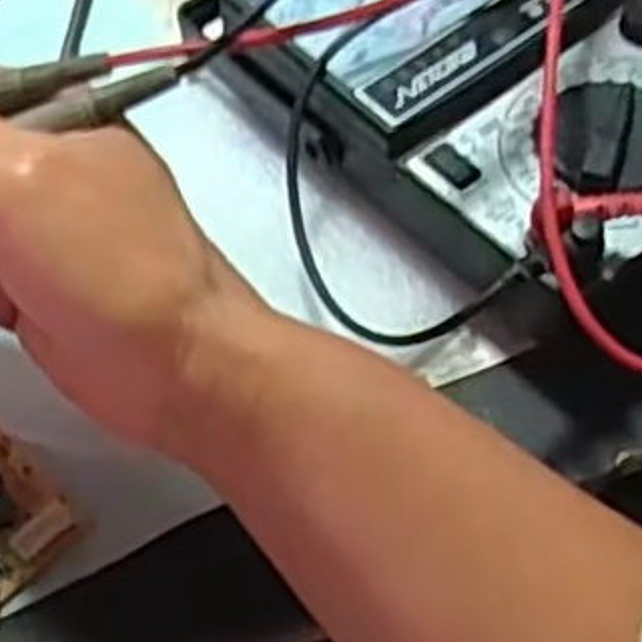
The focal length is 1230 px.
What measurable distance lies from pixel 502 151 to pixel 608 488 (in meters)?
0.106

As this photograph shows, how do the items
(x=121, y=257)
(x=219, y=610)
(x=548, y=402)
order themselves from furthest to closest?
(x=548, y=402) > (x=219, y=610) > (x=121, y=257)

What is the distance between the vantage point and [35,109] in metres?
0.295

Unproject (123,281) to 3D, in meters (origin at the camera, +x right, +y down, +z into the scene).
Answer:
(-0.045, -0.009, 0.277)

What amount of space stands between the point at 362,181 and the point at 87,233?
14.2 cm

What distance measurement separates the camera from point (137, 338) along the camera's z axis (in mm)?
282

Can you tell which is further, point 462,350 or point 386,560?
point 462,350

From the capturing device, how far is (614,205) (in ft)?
1.113

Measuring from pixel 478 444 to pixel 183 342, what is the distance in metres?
0.074

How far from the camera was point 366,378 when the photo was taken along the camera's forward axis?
0.291m

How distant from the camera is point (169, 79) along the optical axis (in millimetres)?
291

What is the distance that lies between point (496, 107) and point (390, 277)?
6.3 centimetres

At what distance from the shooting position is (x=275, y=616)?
0.337m

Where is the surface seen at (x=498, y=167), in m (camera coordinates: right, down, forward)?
(0.053, -0.046, 0.371)

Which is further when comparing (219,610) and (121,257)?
(219,610)

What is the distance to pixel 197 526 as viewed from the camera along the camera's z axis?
1.145 feet

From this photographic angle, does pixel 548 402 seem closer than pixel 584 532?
No

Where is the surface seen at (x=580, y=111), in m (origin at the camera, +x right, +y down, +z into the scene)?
(0.079, -0.064, 0.376)

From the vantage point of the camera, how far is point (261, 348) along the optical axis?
287mm

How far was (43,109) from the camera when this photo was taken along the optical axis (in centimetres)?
29.4

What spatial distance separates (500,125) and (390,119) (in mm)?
35

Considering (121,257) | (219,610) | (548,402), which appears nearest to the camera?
(121,257)
